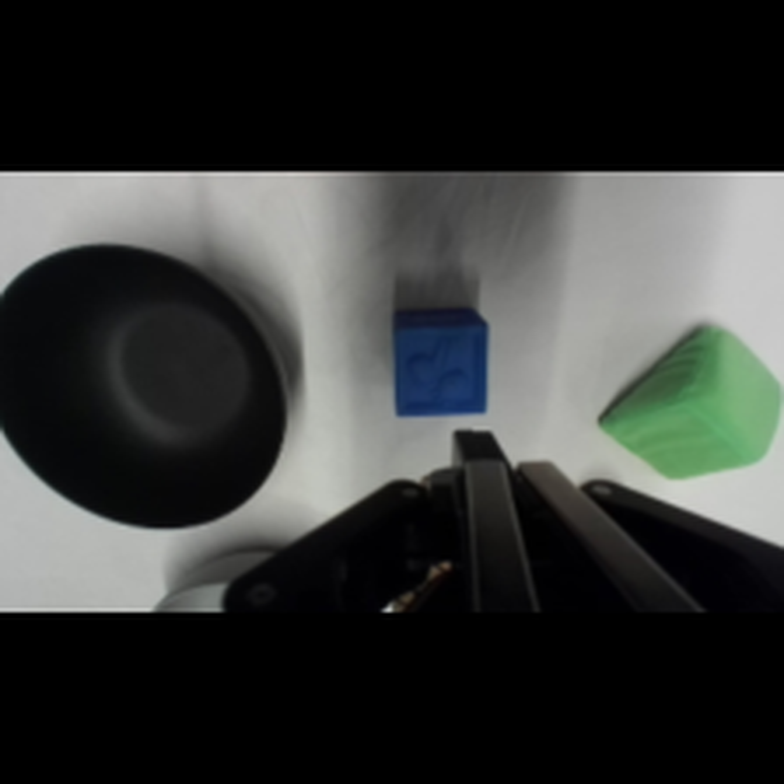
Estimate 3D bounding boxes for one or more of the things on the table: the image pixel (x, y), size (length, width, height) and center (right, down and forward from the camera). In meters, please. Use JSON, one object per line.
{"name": "blue block", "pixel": [442, 358], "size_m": [0.059, 0.054, 0.054], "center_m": [0.030, -0.023, 0.274]}

